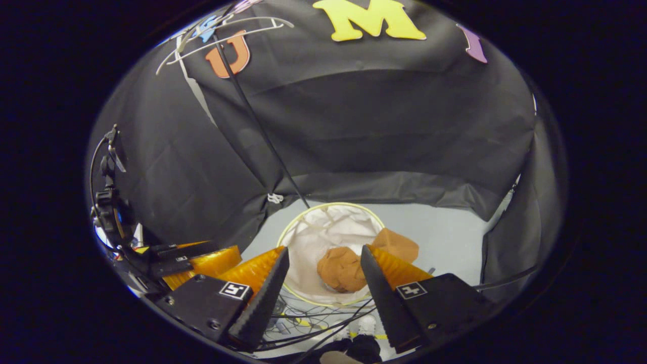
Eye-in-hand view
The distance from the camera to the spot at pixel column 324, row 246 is 55.4 centimetres.
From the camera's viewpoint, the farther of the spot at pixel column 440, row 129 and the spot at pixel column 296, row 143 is the spot at pixel column 296, row 143.
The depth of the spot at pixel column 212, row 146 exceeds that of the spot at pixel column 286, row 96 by 20.4 centimetres.
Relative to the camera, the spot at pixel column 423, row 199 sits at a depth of 74.7 centimetres.
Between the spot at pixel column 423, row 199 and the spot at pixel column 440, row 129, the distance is 41.7 centimetres.
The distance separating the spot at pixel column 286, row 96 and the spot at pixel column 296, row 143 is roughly 28.6 centimetres.
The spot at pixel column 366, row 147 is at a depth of 73.5 centimetres.
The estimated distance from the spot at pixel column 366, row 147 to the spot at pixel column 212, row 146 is 88.3 centimetres.
